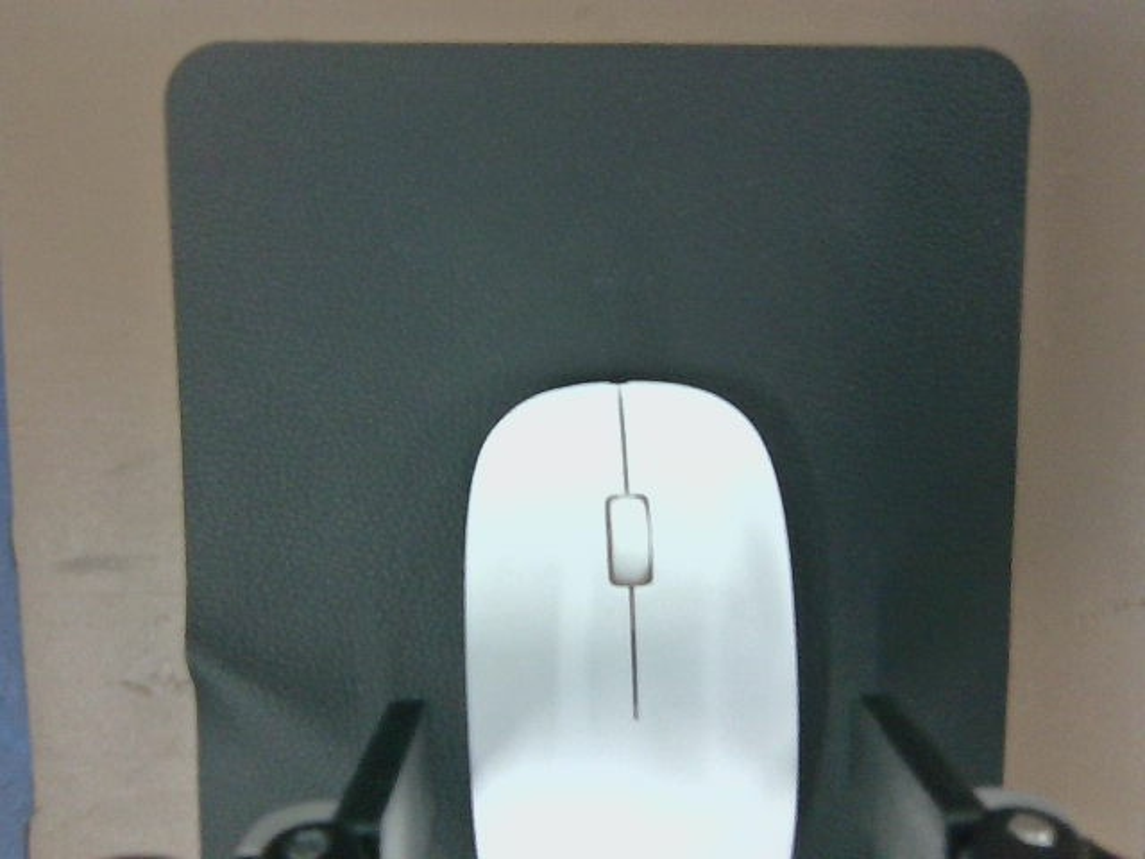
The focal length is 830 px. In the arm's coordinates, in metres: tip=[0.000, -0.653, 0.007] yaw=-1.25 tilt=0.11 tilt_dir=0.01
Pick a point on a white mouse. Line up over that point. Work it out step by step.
White mouse: pixel (630, 627)
Spot straight below the gripper: (637, 729)
Error right in the picture ≈ -0.003 m
Error up in the picture ≈ 0.024 m
Picture right, in the arm's axes = (cos(yaw), sin(yaw)) = (cos(-1.25), sin(-1.25)) = (0.315, -0.949)
Picture up, in the arm's axes = (-sin(yaw), cos(yaw)) = (0.949, 0.315)
Move = error right * picture right + error up * picture up = -0.003 * (0.315, -0.949) + 0.024 * (0.949, 0.315) = (0.022, 0.010) m
Goal = tip + move = (0.000, -0.653) + (0.022, 0.010) = (0.022, -0.643) m
Length of the move = sqrt(0.022^2 + 0.010^2) = 0.024 m
Lined up to begin with (within 0.02 m)? 0.024 >= 0.02, so no
